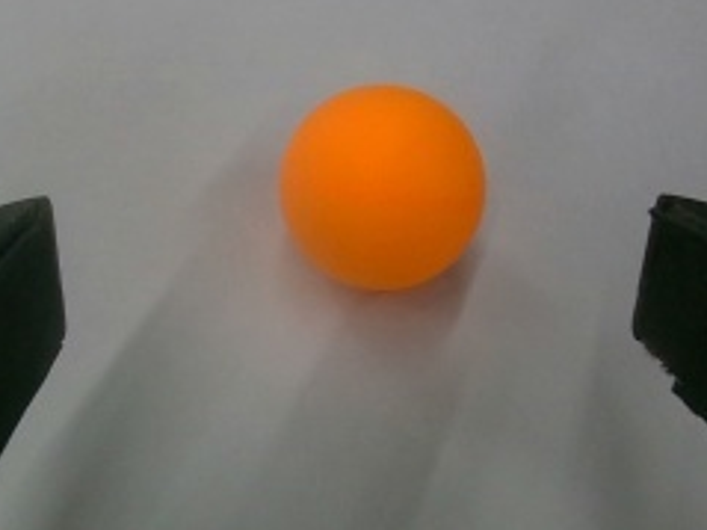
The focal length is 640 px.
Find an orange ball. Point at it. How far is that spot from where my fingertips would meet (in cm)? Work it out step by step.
Where the fingertips would meet: pixel (336, 226), depth ≈ 11.4 cm
Orange ball: pixel (383, 173), depth ≈ 11.1 cm
Forward = object depth − fingertip depth = 11.1 − 11.4 = -0.3 cm
Right of the fingertips ≈ 0.8 cm
Down from the fingertips ≈ -0.9 cm
Straight-line distance = √(forward² + right² + down²) = √((-0.3)² + 0.8² + (-0.9)²) = 1.2 cm
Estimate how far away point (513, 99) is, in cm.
18.0
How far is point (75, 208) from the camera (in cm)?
14.3
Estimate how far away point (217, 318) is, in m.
0.13
